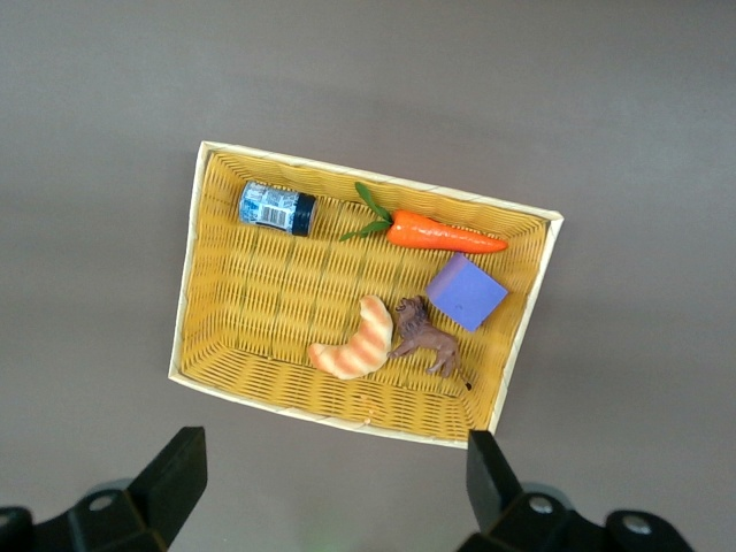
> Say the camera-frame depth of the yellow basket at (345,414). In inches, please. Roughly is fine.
~18 inches
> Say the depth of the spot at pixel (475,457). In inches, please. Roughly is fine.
~5 inches
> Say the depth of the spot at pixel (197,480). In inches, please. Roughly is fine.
~6 inches
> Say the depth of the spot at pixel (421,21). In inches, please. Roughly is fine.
~17 inches
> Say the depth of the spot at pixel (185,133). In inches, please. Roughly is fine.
~19 inches
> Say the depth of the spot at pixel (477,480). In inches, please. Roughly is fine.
~5 inches
